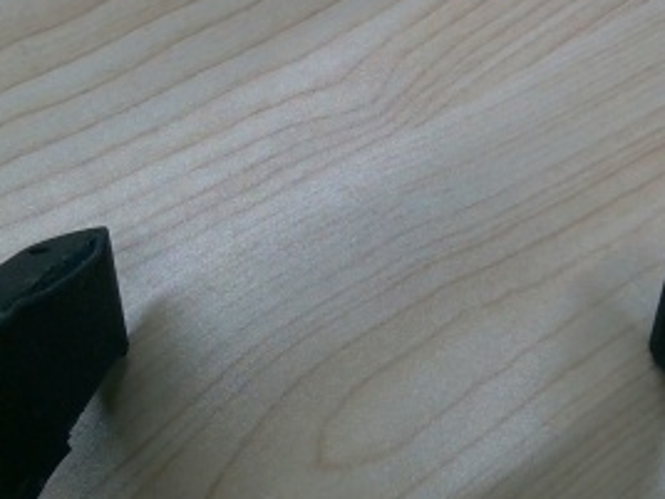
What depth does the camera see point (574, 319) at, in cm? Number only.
9.7
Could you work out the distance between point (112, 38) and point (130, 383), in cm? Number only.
7.9
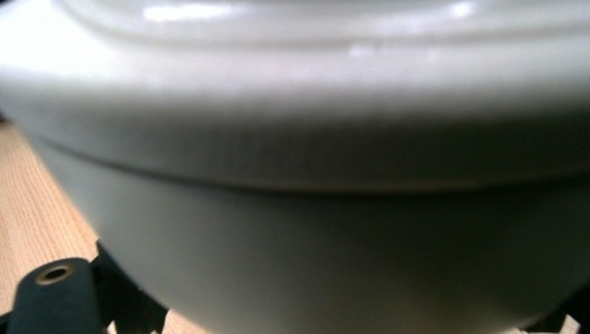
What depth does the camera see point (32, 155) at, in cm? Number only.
26.5
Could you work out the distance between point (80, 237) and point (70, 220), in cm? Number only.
2.0
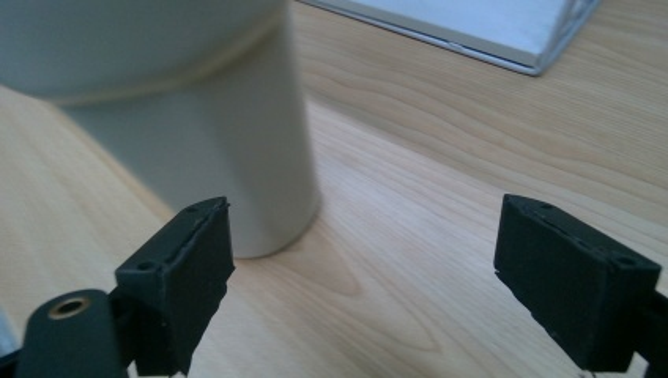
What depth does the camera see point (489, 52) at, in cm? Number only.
23.0
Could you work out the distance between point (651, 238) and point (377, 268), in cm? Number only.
12.4
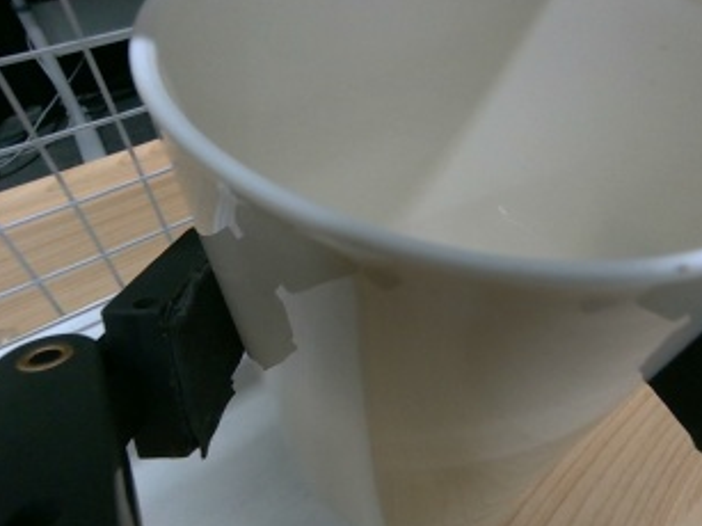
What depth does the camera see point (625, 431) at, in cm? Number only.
16.5
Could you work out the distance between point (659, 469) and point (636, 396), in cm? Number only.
2.7
